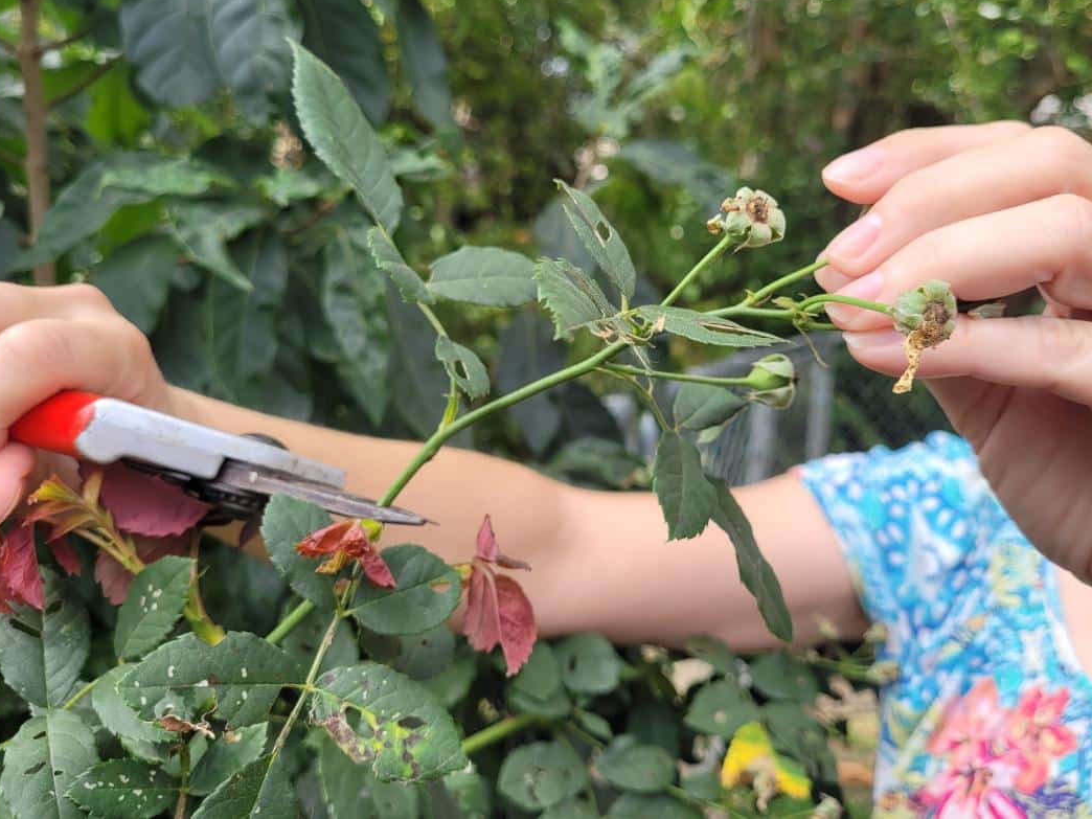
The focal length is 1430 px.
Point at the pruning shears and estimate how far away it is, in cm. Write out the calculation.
Location: (194, 455)
Opposite edges: (20, 417), (427, 519)
Apparent size = √((427 - 20)² + (519 - 417)²) = 420 px
Physical size ≈ 10.2 cm
Depth = focal length × physical size / apparent size = 1430 × 10.2 / 420 = 34.7 cm
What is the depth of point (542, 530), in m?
0.484
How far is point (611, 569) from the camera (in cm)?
49.5
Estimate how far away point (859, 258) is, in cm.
35.7
